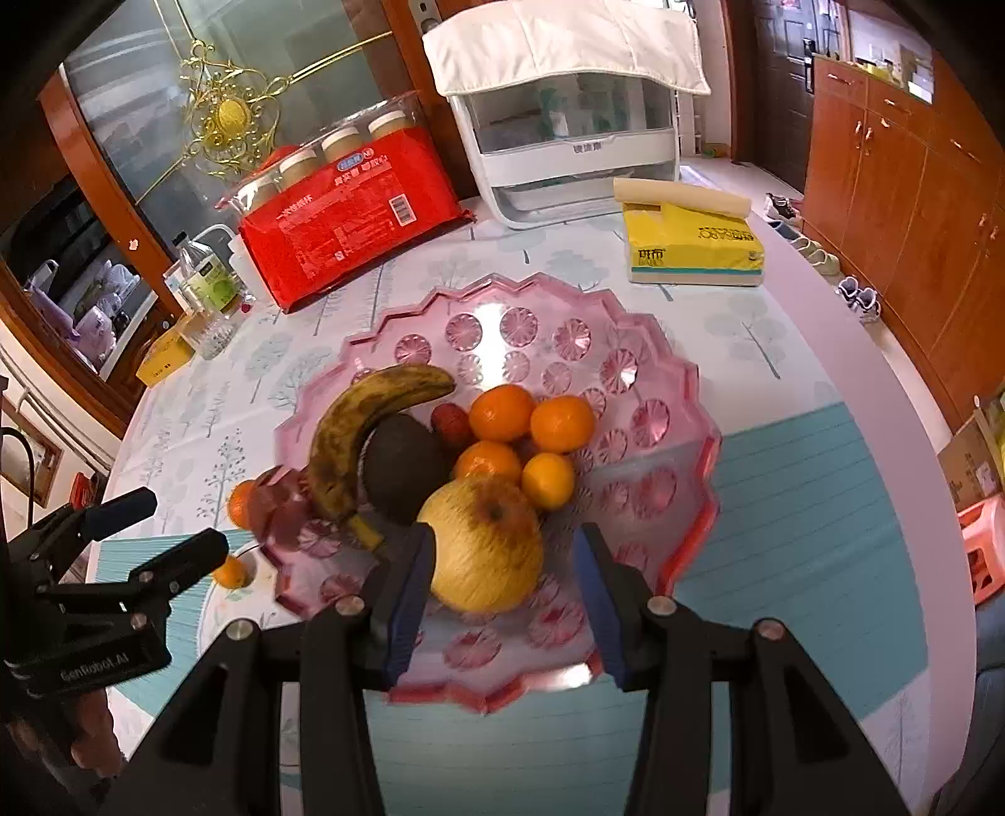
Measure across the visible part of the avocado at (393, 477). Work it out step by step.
Real size ≈ 6.1 cm
Edges: (372, 506), (430, 430)
Apparent size = √((430 - 372)² + (506 - 430)²) = 96 px
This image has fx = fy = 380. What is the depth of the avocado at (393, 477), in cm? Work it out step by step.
Distance = focal length · real size / apparent size = 380 · 6.1 / 96 = 24.1 cm
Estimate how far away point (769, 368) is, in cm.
25.4
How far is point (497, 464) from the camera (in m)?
0.23
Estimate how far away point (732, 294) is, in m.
0.30
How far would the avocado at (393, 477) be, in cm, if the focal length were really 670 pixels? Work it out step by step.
Distance = focal length · real size / apparent size = 670 · 6.1 / 96 = 42.6 cm
